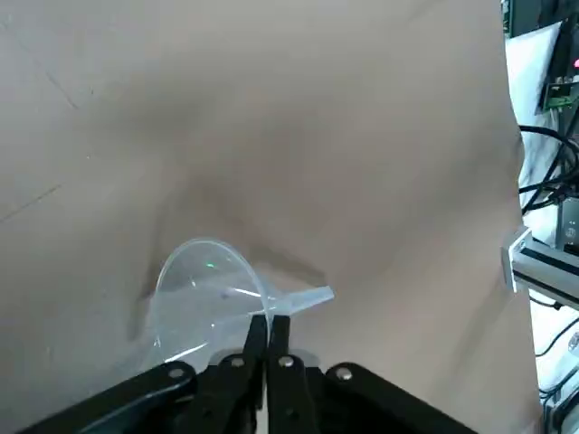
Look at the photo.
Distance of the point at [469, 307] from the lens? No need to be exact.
40 cm
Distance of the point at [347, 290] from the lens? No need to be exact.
29 cm
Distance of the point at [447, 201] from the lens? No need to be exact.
32 cm
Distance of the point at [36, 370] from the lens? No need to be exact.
19 cm
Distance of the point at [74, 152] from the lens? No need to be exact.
16 cm
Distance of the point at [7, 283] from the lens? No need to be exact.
17 cm
